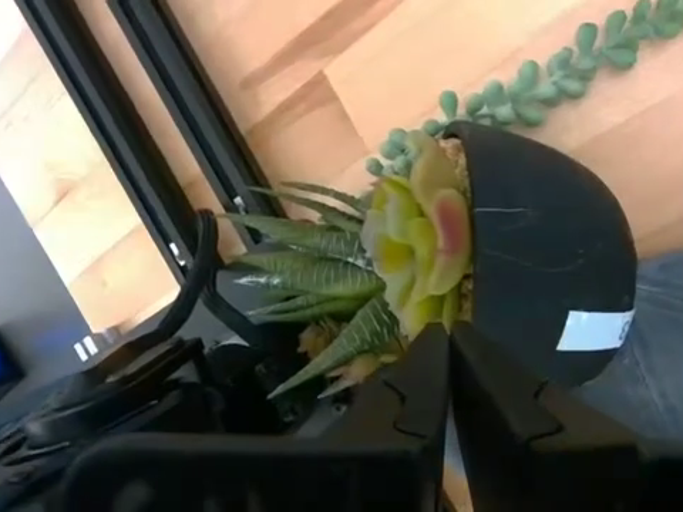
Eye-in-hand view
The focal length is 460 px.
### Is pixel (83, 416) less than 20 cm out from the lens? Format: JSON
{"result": true}

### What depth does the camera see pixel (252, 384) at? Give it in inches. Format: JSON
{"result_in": 7.4}

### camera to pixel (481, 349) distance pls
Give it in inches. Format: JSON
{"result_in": 3.3}

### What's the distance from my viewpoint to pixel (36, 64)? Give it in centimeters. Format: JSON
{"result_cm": 29.7}

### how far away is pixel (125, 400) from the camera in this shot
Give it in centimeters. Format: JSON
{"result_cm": 13.2}

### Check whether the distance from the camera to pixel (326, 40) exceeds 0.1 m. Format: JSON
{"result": true}

